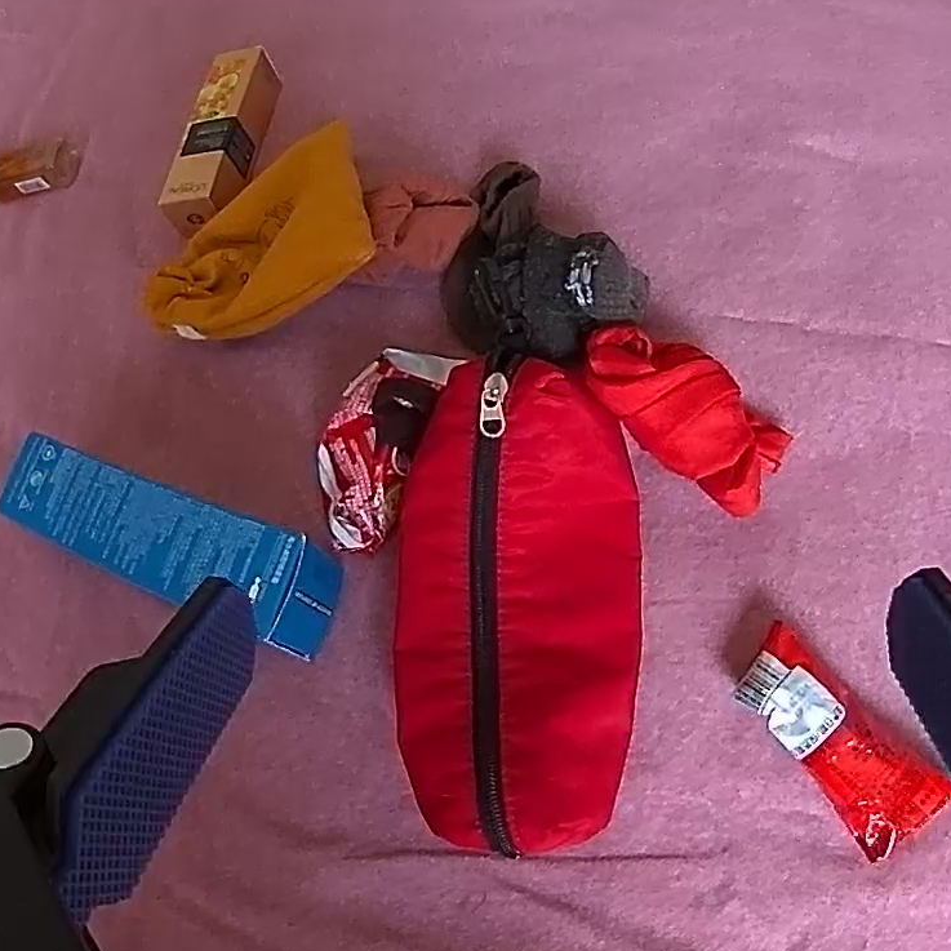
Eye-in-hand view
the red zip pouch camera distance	30.5 centimetres
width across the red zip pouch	9.4 centimetres
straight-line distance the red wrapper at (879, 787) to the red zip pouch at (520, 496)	18.1 centimetres
